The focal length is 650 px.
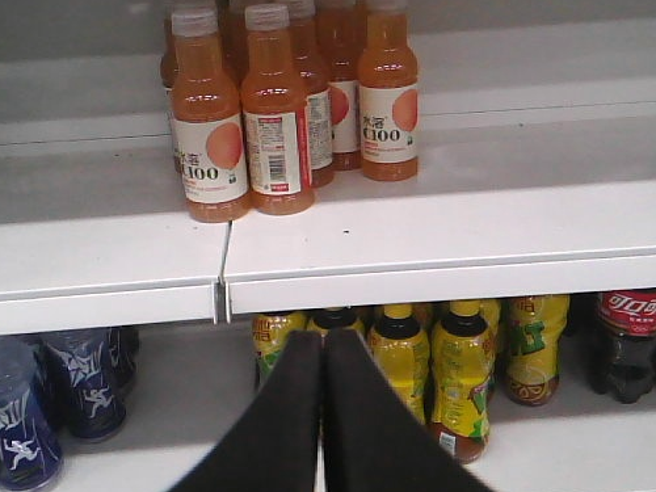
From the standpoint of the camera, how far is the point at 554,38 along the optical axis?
803 mm

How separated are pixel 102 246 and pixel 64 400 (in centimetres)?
25.7

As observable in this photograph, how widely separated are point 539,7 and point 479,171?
0.235 meters

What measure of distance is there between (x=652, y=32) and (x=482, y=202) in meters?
0.369

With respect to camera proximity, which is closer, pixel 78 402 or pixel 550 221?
pixel 550 221

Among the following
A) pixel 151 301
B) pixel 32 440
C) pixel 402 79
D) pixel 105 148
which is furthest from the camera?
pixel 105 148

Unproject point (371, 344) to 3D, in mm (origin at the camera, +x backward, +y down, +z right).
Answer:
(-686, 103, 45)

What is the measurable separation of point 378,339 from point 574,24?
18.18 inches

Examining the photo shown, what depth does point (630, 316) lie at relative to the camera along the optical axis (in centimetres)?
75.2

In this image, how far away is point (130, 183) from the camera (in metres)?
0.737

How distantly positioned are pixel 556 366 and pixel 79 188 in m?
0.602

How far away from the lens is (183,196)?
69.8 centimetres

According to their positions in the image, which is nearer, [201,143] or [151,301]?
[151,301]

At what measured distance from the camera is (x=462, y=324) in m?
0.673

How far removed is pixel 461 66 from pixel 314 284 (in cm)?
41.5

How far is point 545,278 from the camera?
554 mm

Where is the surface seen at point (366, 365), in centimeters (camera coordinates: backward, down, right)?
(-10.3, 1.9, 0.6)

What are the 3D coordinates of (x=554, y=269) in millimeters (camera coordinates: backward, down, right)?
(-550, 20, 189)

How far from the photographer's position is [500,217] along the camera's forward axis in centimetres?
62.1

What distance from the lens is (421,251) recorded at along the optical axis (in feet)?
1.872

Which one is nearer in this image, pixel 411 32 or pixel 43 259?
pixel 43 259

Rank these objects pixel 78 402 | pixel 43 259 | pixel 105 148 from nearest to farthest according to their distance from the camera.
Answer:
pixel 43 259
pixel 78 402
pixel 105 148

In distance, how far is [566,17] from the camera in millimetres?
791
